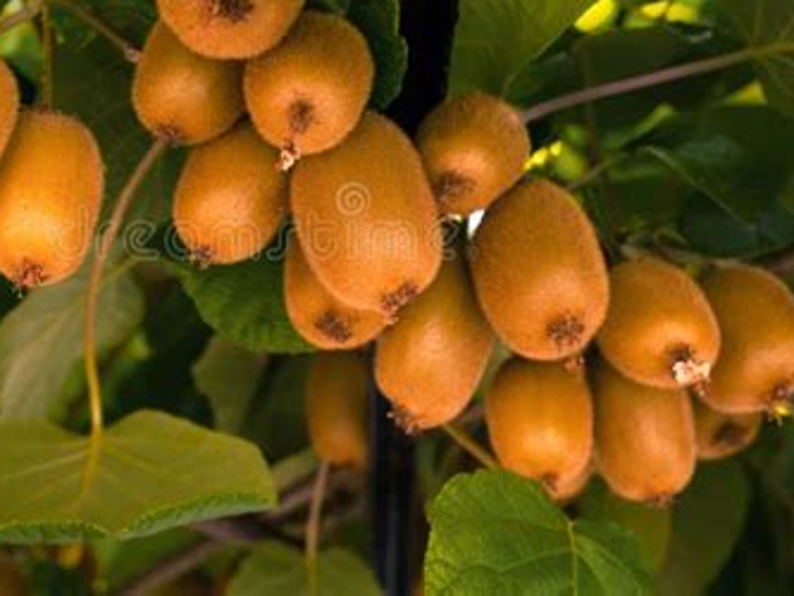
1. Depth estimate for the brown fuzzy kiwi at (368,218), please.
81.3 cm
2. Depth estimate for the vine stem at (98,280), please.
94.7 cm
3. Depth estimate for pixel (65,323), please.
106.4 cm
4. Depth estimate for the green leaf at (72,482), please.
88.8 cm
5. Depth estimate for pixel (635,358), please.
89.3 cm
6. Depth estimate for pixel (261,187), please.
83.3 cm
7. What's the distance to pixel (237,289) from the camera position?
93.2 cm
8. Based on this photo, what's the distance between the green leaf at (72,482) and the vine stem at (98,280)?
9.2 cm
